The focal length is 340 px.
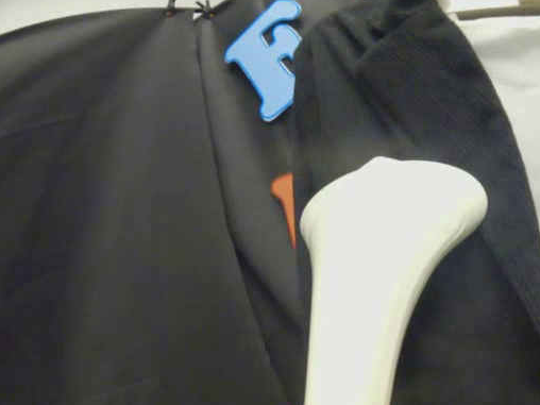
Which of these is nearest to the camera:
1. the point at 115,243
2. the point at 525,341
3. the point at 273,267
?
the point at 525,341

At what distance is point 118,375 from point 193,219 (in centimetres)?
49.2

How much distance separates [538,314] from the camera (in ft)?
0.415

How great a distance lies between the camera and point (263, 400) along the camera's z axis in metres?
0.871

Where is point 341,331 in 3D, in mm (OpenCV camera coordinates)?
(25, 53, 114)

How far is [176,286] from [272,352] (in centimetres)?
34.9

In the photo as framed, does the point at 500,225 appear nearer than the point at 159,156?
Yes

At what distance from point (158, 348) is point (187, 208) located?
401 mm

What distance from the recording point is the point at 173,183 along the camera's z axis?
0.825 m

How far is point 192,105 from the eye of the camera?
2.831 ft

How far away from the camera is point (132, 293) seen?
74.3 centimetres

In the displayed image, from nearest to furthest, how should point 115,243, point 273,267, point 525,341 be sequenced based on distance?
point 525,341 < point 115,243 < point 273,267

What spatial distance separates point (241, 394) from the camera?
2.762 feet

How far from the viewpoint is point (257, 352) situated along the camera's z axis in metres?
0.879

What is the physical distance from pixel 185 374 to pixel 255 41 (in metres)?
0.997

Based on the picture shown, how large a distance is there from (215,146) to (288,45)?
352mm

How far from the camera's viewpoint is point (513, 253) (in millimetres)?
141

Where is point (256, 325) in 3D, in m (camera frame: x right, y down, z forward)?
(-0.047, 0.388, 0.901)

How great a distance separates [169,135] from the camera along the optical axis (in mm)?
822

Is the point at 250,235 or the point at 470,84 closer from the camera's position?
the point at 470,84

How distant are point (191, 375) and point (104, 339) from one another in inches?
10.55

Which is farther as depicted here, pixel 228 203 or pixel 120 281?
pixel 228 203

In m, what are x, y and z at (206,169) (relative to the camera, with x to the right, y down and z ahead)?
(-0.165, -0.102, 0.879)
